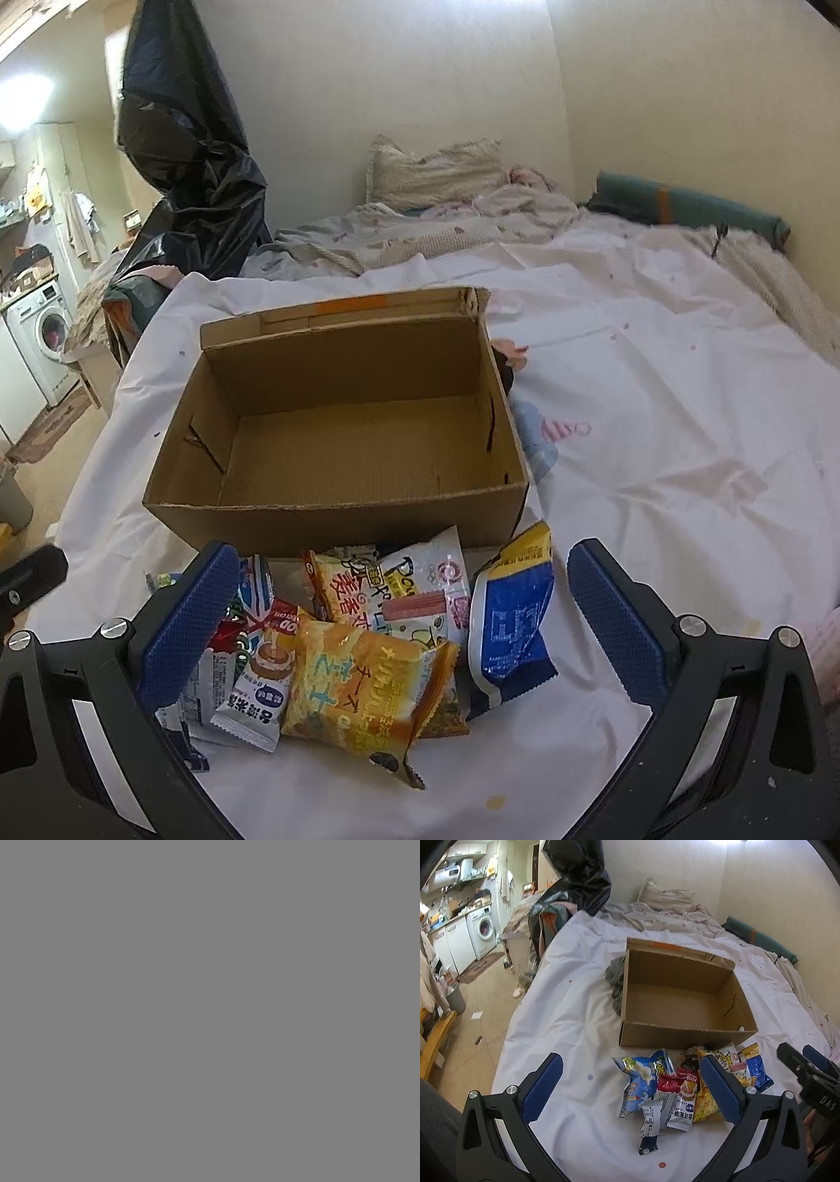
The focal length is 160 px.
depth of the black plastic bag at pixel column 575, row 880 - 27.6 inches
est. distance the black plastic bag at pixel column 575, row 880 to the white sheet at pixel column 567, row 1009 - 34.1 inches
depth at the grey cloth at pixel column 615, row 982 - 16.8 inches
